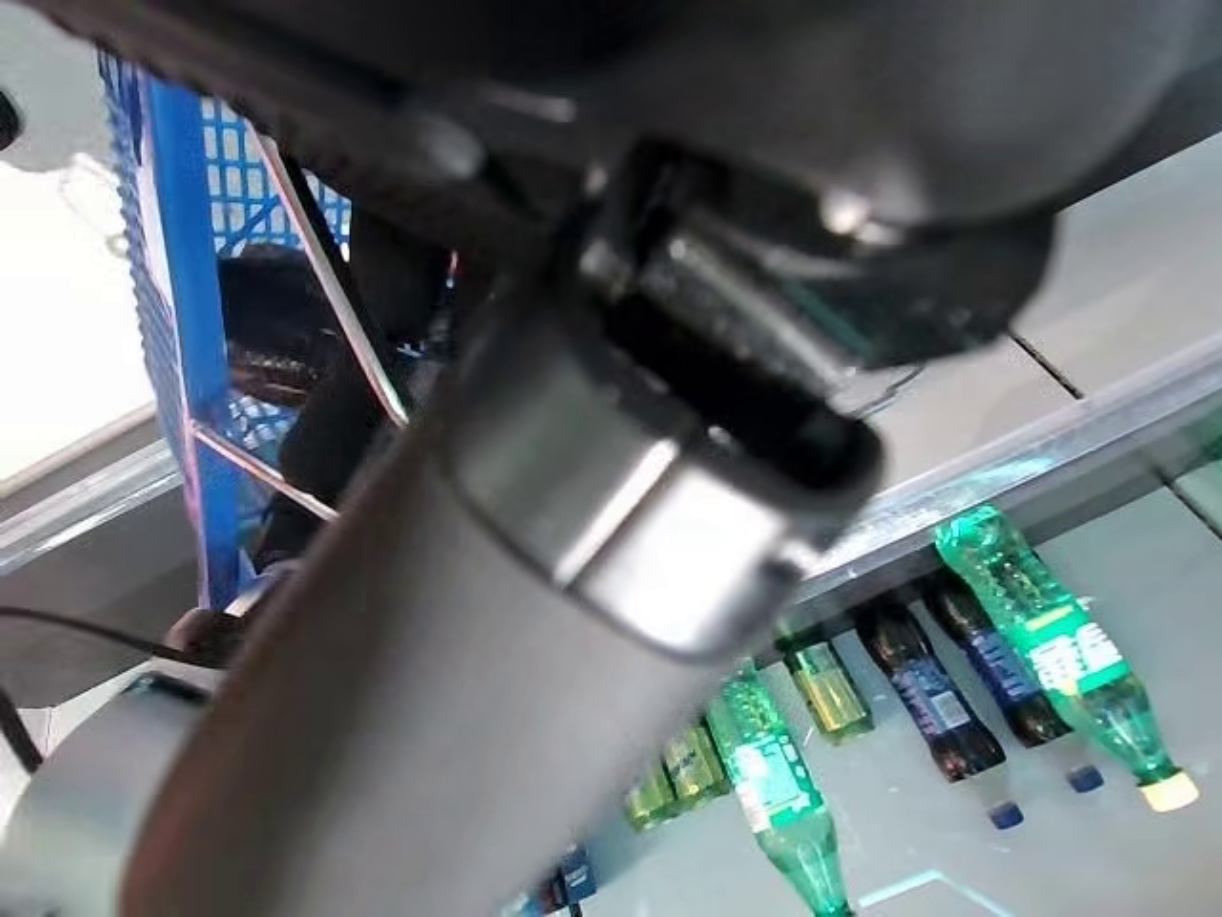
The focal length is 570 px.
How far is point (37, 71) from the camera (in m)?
0.430
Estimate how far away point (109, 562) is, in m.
0.722
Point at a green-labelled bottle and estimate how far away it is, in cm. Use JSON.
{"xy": [1075, 660], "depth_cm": 39.3}
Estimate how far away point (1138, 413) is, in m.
0.421
